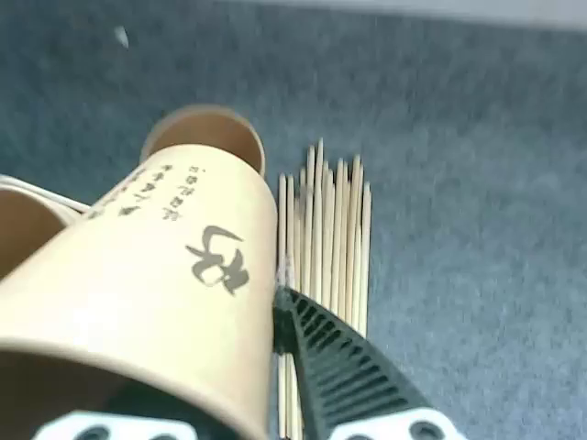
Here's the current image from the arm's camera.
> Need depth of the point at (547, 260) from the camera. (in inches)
Its depth is about 13.4 in.
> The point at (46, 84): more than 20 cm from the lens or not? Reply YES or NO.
YES
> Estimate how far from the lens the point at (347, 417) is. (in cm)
Approximately 8.1 cm.
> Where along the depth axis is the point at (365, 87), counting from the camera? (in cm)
I'd estimate 36.8 cm.
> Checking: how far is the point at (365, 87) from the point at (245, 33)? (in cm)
Roughly 11.9 cm in a straight line.
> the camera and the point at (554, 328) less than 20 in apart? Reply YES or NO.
YES
